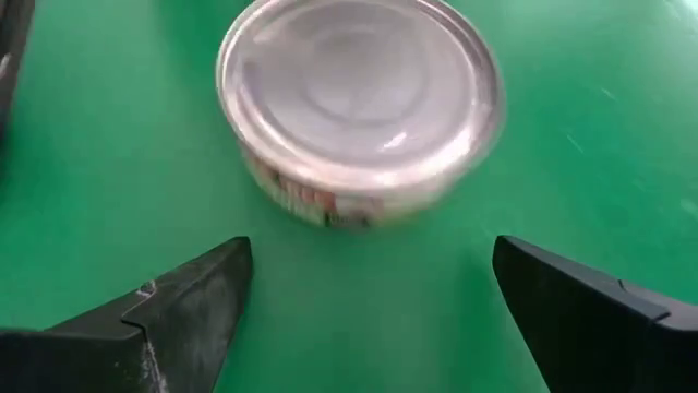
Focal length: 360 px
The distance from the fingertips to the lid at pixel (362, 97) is 5 cm.
